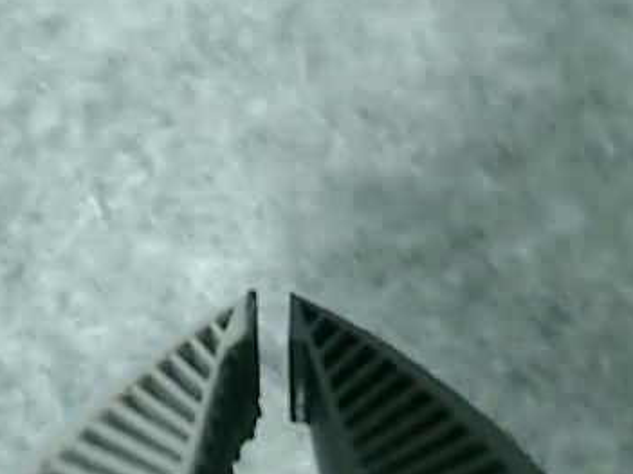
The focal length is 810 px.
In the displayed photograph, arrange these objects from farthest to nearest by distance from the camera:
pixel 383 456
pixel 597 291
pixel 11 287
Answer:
pixel 11 287
pixel 597 291
pixel 383 456

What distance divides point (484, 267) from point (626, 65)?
0.045 meters

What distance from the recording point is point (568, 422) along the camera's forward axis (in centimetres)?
14.7

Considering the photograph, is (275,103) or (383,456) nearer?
(383,456)

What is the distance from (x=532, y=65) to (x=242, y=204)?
0.061 meters

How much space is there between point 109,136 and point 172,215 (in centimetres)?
2.1

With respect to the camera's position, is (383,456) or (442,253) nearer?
(383,456)

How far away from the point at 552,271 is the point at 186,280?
0.227ft

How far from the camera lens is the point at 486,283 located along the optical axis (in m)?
0.149

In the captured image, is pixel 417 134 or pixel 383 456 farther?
pixel 417 134

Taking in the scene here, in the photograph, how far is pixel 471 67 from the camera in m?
0.150

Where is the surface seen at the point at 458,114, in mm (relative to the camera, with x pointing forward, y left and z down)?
(150, -27, -23)

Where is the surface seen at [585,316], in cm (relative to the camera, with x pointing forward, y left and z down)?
(14.6, -4.8, 1.4)

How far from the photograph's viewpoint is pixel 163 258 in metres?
0.160

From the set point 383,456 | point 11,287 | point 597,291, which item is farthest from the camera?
point 11,287

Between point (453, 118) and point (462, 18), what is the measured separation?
1.9 cm

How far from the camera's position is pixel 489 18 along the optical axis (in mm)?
149

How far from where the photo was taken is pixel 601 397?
0.146 metres

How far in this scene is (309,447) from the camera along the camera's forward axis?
15.5 centimetres

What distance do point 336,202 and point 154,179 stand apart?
36mm

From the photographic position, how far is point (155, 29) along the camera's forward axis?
161 mm

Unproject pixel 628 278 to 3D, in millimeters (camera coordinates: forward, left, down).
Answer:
(145, -56, 7)

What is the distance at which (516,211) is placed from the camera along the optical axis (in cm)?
14.8
